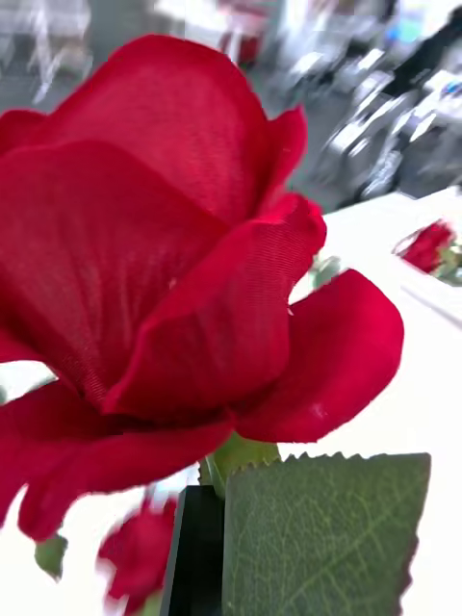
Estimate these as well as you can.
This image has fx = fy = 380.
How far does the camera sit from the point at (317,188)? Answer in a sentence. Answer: The point at (317,188) sits about 2.51 metres away.
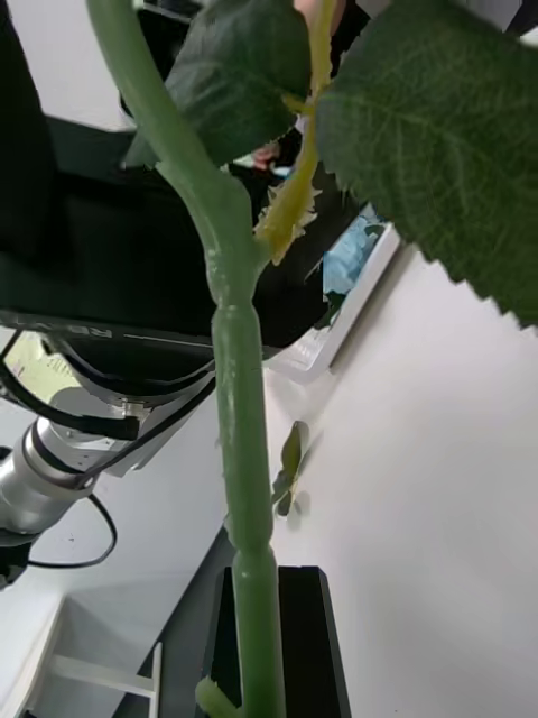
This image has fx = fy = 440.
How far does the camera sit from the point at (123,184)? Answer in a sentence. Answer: The point at (123,184) sits about 0.14 metres away.
